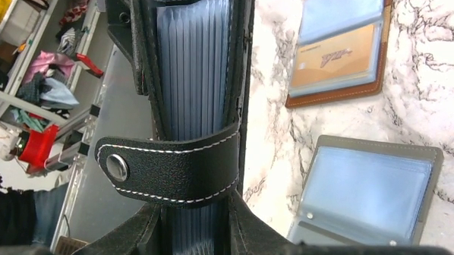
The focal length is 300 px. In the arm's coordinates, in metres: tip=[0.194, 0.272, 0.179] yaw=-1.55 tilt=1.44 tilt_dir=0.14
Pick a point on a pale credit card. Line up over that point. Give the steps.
Pale credit card: at (342, 57)
Going straight down, the gripper lands at: (338, 248)
Offset right in the picture ≈ 0.052 m
Offset up in the picture ≈ 0.183 m
Picture right, in the arm's axes = (cos(yaw), sin(yaw)) = (cos(-1.55), sin(-1.55)) = (0.021, -1.000)
Picture up, in the arm's axes = (-sin(yaw), cos(yaw)) = (1.000, 0.021)
Move = offset right * picture right + offset up * picture up = 0.052 * (0.021, -1.000) + 0.183 * (1.000, 0.021) = (0.184, -0.048) m
Target = tip + move = (0.194, 0.272) + (0.184, -0.048) = (0.378, 0.224) m
Distance to move = sqrt(0.184^2 + (-0.048)^2) = 0.190 m
Already lined up (within 0.02 m)? 0.190 >= 0.02, so no
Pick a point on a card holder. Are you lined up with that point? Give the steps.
Card holder: at (368, 190)
Going straight down, the gripper lands at: (338, 248)
Offset right in the picture ≈ 0.039 m
Offset up in the picture ≈ 0.039 m
Picture right, in the arm's axes = (cos(yaw), sin(yaw)) = (cos(-1.55), sin(-1.55)) = (0.021, -1.000)
Picture up, in the arm's axes = (-sin(yaw), cos(yaw)) = (1.000, 0.021)
Move = offset right * picture right + offset up * picture up = 0.039 * (0.021, -1.000) + 0.039 * (1.000, 0.021) = (0.040, -0.038) m
Target = tip + move = (0.194, 0.272) + (0.040, -0.038) = (0.234, 0.234) m
Distance to move = sqrt(0.040^2 + (-0.038)^2) = 0.055 m
Lined up (within 0.02 m)? 0.055 >= 0.02, so no
